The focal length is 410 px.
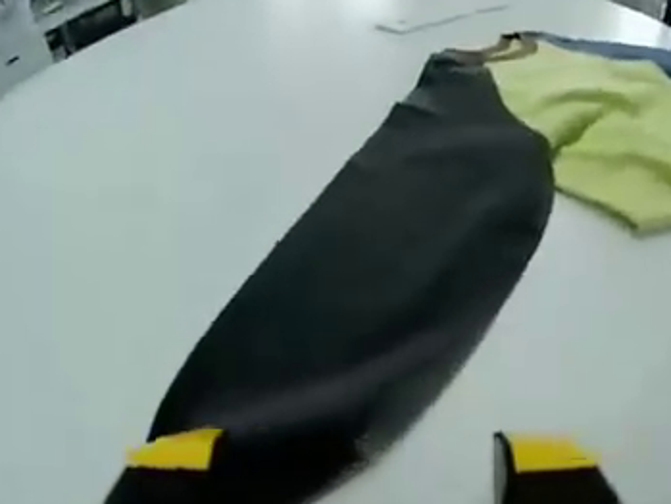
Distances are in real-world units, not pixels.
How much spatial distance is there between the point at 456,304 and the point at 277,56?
14.30 inches

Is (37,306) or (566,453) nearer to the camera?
(566,453)

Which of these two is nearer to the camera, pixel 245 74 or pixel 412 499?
pixel 412 499

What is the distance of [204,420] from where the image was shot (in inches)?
6.26

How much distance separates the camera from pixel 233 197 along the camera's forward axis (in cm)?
25.6

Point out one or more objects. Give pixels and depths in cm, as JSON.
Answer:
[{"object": "white table", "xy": [70, 254], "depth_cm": 24.2}, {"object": "dark grey sleeve", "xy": [368, 295], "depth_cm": 19.5}, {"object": "garment", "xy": [495, 177], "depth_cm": 23.8}]

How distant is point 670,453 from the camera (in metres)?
0.117

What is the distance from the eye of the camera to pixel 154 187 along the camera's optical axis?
0.276 meters

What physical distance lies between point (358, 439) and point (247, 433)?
45 mm

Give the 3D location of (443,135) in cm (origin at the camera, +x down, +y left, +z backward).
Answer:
(-8.3, -7.6, -27.4)

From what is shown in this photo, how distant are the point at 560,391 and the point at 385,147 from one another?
0.630ft

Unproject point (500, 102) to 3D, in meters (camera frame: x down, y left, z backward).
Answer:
(-0.122, -0.132, -0.295)

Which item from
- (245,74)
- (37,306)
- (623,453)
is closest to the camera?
(623,453)

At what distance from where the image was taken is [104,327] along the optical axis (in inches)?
8.02

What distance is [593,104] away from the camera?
284 millimetres

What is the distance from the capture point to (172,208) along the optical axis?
257 mm

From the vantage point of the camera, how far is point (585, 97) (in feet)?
0.933

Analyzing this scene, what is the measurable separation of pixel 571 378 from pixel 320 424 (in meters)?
0.113
